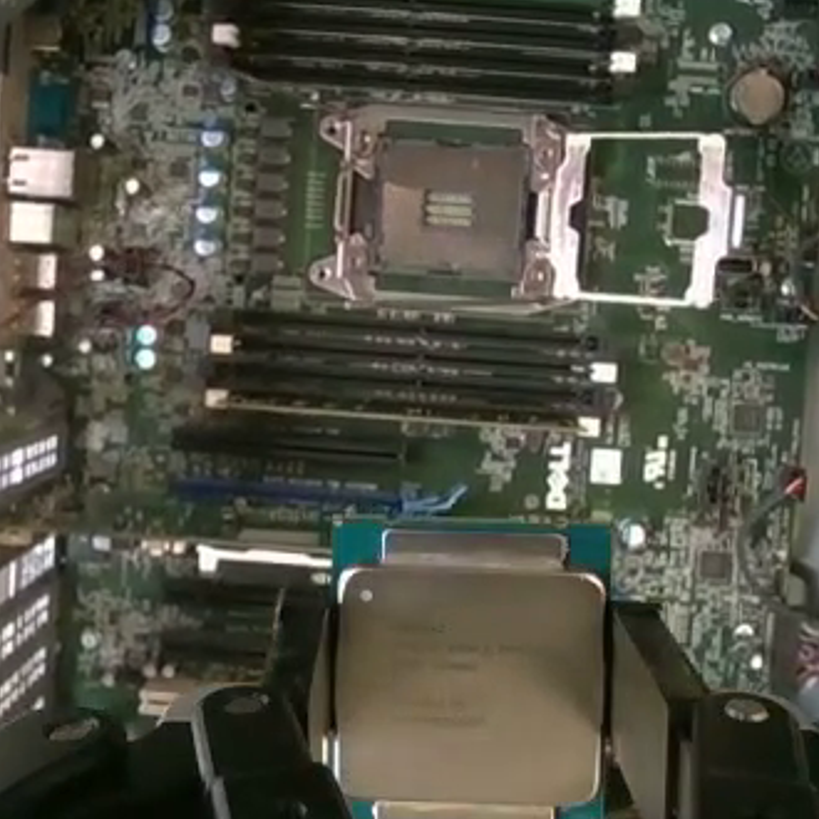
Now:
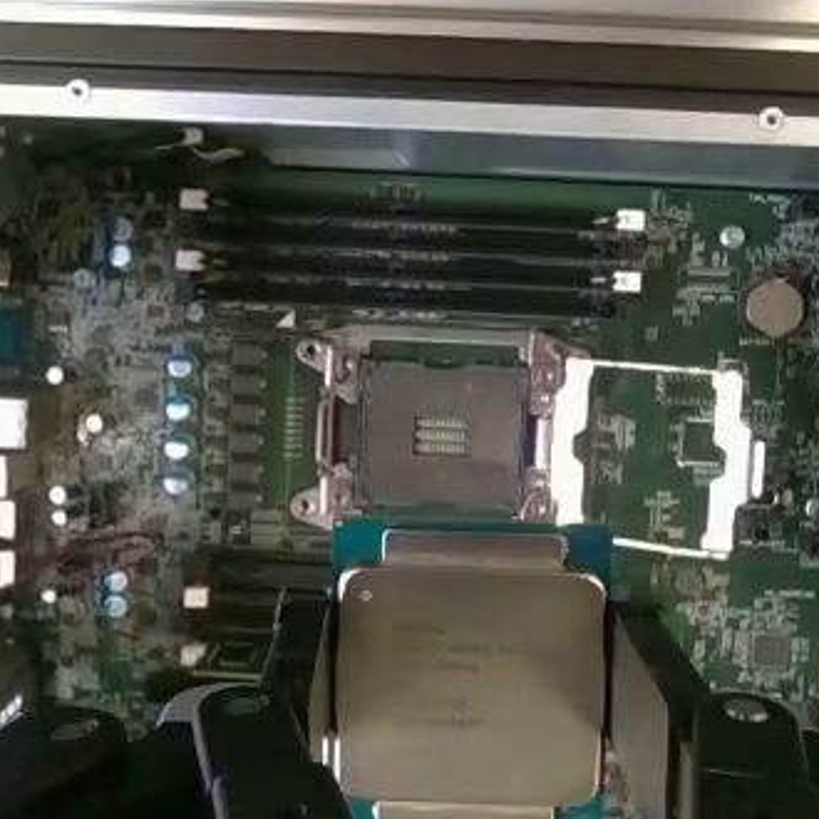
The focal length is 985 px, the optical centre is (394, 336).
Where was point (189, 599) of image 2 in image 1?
[215, 345]
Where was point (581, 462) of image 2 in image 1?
[577, 233]
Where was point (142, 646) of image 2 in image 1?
[168, 402]
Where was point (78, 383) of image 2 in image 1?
[117, 156]
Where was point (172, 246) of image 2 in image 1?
[208, 27]
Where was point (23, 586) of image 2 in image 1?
[61, 343]
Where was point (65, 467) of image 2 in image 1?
[103, 234]
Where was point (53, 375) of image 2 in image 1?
[96, 142]
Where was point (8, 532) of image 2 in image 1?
[50, 284]
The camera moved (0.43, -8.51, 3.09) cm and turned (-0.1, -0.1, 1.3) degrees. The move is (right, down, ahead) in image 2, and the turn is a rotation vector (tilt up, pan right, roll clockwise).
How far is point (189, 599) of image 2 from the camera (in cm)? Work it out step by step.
In image 1: (215, 345)
Lens distortion: small
Without the rotation = (215, 345) rotated by (0.1, 0.1, -1.3) degrees = (217, 347)
Parallax in y = 347 − 599 = -252 px
Pixels from centre = 347 − 336 = 11 px
Depth = (focal length × move down − pixels from centre × move ahead) / parallax = (985 × (-8.51) − 11 × 3.09) / (-252) = (-8382.35 − 33.99) / (-252) = -8416.34 / (-252) = 33.4 cm
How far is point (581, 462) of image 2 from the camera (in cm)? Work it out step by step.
In image 1: (577, 233)
Lens distortion: small
Without the rotation = (577, 233) rotated by (0.1, 0.1, -1.3) degrees = (576, 227)
Parallax in y = 227 − 462 = -235 px
Pixels from centre = 227 − 336 = -109 px
Depth = (focal length × move down − pixels from centre × move ahead) / parallax = (985 × (-8.51) − (-109) × 3.09) / (-235) = (-8382.35 − (-336.81)) / (-235) = -8045.54 / (-235) = 34.2 cm
